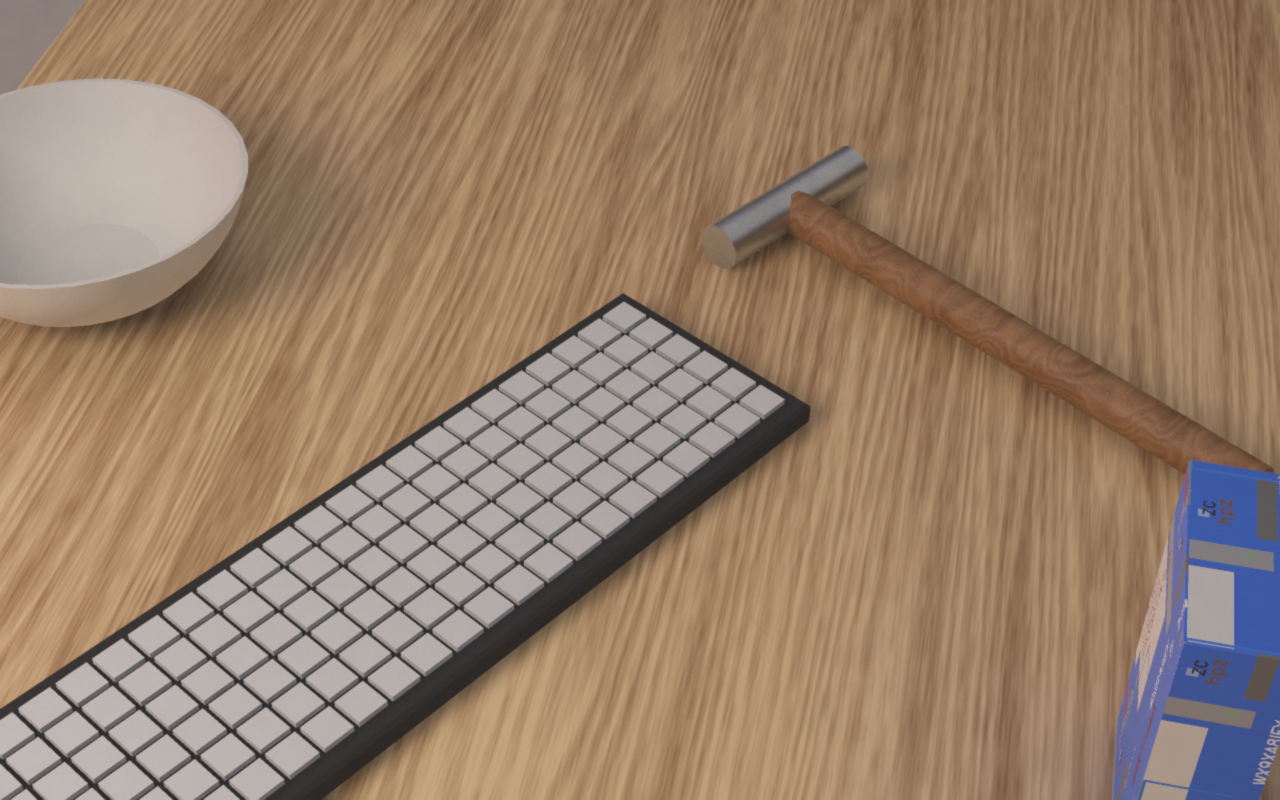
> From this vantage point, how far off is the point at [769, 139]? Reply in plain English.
It's about 1200 millimeters away.
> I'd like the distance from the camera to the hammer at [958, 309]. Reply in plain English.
Estimated at 1051 millimeters.
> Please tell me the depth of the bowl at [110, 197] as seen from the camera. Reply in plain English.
Around 1133 millimeters.
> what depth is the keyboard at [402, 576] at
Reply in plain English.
Approximately 912 millimeters.
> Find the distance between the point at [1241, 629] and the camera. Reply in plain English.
Its depth is about 703 millimeters.
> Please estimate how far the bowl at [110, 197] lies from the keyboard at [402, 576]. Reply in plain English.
Roughly 351 millimeters.
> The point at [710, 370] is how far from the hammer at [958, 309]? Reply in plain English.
That's roughly 139 millimeters.
